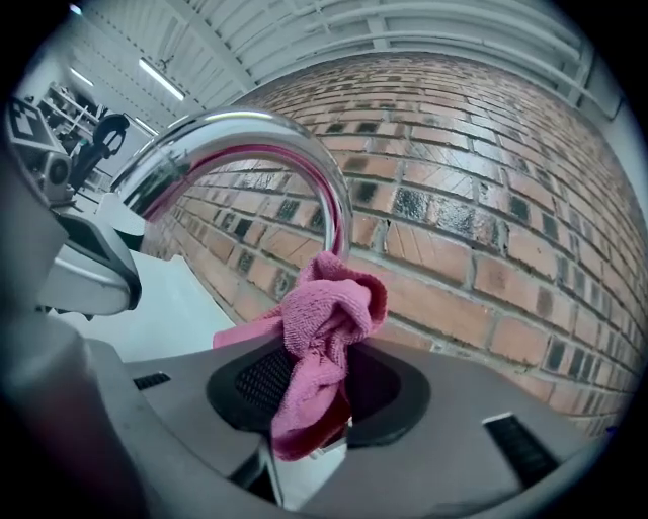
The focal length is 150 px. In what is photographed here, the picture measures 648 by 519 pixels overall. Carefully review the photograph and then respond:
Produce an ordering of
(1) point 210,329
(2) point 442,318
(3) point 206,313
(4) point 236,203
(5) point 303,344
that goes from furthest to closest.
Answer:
1. (4) point 236,203
2. (3) point 206,313
3. (1) point 210,329
4. (2) point 442,318
5. (5) point 303,344

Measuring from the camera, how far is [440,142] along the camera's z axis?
193 millimetres

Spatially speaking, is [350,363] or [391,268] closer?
[350,363]

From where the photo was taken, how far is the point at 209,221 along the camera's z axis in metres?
0.384

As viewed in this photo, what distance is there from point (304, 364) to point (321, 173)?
0.364ft

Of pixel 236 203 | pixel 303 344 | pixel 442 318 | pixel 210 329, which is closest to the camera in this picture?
pixel 303 344

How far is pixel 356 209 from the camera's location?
0.722 ft

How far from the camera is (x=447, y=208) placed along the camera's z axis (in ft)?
0.557

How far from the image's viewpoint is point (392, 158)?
22.0cm

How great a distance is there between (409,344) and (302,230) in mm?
220

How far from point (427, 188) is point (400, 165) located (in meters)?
0.061

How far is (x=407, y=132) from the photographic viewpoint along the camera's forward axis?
22.4 centimetres

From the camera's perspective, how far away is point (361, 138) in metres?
0.258

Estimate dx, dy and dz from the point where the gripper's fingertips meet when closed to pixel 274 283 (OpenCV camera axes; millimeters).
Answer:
(-67, -13, 132)

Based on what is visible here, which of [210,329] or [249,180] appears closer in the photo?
[210,329]

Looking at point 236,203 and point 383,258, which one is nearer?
point 383,258

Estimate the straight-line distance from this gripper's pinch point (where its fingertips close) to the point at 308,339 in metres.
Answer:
0.028

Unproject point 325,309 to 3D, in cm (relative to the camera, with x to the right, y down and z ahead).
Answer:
(0.3, 2.7, 7.8)

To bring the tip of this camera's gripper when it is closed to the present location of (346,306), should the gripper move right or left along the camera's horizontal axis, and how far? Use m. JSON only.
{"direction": "right", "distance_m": 0.021}

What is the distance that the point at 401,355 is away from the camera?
0.064 m

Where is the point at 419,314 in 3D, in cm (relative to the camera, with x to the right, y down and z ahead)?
(11.6, 6.6, 15.4)

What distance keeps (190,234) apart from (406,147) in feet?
2.080

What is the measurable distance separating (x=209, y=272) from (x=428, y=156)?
509 millimetres

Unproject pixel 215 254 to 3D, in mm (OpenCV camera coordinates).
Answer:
(-254, -9, 325)

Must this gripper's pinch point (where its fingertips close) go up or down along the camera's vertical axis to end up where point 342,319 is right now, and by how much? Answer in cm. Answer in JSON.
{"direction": "up", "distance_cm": 1.8}

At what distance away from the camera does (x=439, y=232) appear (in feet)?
0.549

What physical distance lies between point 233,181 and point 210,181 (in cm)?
20.3
